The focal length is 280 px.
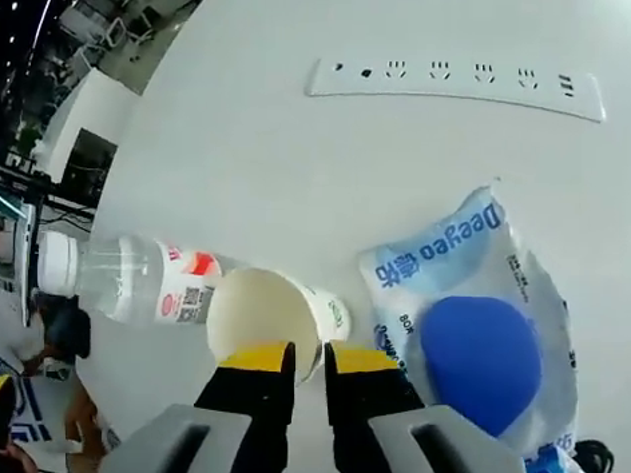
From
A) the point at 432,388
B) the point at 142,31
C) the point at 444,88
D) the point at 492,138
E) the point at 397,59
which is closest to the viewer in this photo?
the point at 432,388

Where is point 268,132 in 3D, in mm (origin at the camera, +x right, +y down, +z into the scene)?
(-50, -110, 282)

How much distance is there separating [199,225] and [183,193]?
6.0 cm

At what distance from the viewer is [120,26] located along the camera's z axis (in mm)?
2475

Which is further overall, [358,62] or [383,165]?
[358,62]

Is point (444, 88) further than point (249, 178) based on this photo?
No

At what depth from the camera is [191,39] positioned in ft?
1.481

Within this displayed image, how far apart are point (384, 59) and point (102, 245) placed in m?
0.290

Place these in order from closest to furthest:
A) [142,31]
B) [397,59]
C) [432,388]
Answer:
1. [432,388]
2. [397,59]
3. [142,31]

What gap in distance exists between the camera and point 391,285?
0.600 feet

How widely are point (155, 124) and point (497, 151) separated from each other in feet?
1.630

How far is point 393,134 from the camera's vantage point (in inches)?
8.76

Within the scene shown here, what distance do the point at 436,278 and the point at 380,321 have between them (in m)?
0.048

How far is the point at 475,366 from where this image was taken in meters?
0.149

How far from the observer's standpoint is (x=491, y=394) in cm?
13.9

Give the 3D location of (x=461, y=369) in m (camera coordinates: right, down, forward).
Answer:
(0.096, 0.089, 0.153)

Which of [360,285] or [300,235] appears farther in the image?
[300,235]

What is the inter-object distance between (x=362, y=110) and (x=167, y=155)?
0.289 meters

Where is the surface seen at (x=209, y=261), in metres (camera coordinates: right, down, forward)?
(-0.071, 0.017, 0.180)

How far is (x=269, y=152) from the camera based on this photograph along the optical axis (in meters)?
0.275

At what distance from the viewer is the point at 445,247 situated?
0.170 metres

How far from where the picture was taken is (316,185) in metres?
0.244

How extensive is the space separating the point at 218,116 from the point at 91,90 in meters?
1.742
